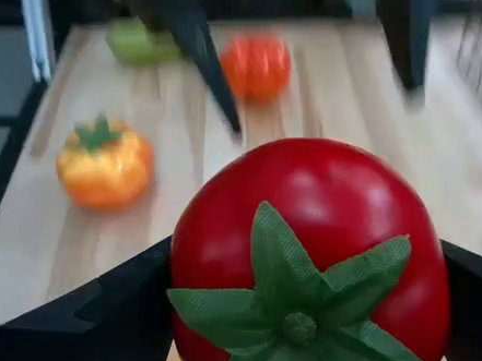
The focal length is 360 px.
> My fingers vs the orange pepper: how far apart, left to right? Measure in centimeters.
14.9 cm left
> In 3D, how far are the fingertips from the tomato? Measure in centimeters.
4.4 cm
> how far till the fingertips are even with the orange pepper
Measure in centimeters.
18.1 cm
